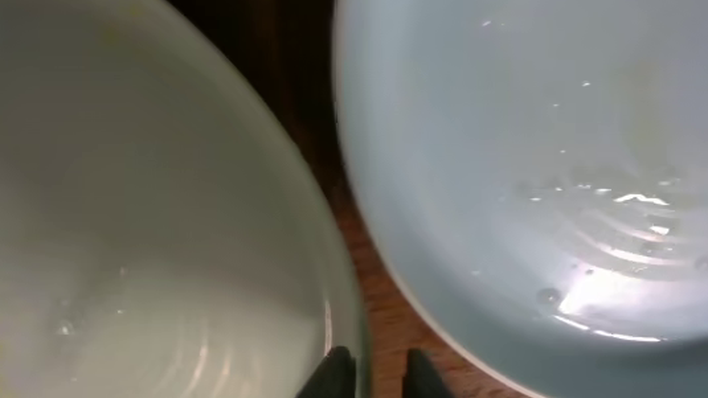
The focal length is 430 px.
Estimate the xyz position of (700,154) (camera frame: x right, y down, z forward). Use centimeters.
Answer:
(9.1, -1.2, 10.7)

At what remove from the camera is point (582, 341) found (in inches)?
4.92

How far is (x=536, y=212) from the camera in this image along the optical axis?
11.5 cm

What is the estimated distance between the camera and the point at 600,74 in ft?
0.34

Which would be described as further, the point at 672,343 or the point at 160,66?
the point at 672,343

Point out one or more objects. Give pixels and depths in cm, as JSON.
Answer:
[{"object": "blue plate", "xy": [577, 173], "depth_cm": 11.1}]

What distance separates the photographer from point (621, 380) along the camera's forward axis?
12.3cm

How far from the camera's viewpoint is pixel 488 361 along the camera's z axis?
118 millimetres

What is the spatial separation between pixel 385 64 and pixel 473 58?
0.02 m

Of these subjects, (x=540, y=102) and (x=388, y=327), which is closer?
(x=540, y=102)

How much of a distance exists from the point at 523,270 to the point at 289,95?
0.08 m

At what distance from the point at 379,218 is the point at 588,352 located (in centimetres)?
7.7

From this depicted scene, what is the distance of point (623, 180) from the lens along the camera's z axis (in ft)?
0.36

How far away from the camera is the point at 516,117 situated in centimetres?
10.8

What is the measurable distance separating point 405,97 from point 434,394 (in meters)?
0.07

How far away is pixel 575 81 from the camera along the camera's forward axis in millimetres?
105

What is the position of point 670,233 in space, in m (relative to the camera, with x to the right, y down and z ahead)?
(0.088, 0.010, 0.114)

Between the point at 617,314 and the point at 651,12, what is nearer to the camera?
the point at 651,12
